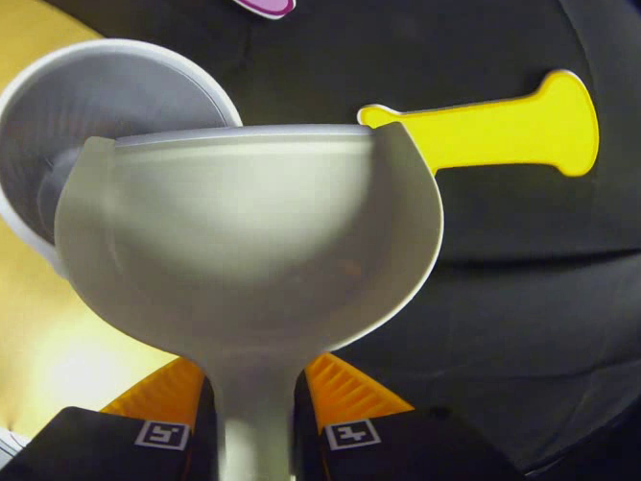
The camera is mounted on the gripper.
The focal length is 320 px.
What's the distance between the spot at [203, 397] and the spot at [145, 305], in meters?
approx 0.078 meters
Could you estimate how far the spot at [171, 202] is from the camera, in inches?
About 6.6 inches.
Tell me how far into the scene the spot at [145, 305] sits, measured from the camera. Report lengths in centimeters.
Its depth is about 14.1 centimeters.
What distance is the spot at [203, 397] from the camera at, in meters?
Its depth is about 0.089 meters.
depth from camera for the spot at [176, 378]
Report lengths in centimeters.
Looks like 9.9 centimeters.
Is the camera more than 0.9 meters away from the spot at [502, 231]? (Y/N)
N
